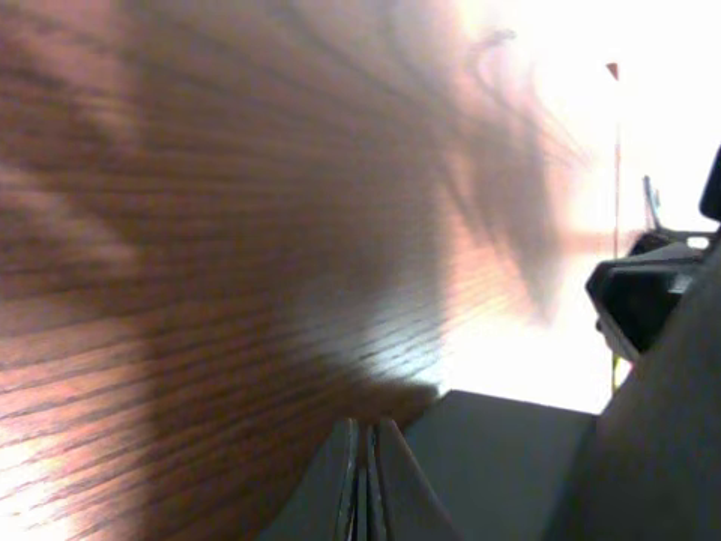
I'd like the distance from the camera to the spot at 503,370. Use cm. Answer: 38.6
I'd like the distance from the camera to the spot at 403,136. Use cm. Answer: 24.1
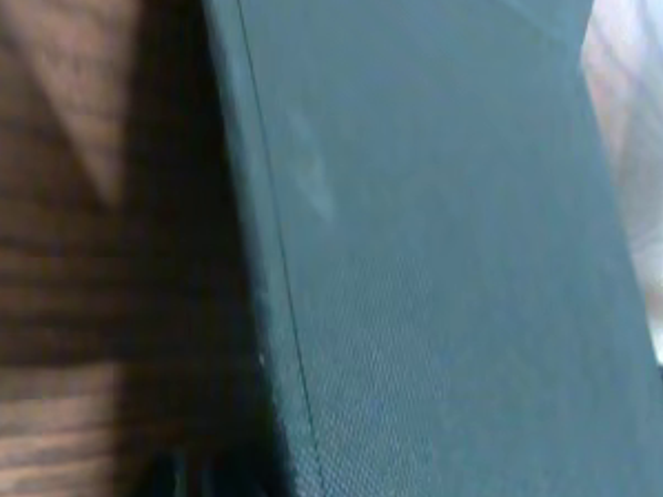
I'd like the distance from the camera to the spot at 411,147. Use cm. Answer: 13.3
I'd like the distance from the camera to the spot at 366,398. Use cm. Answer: 10.5
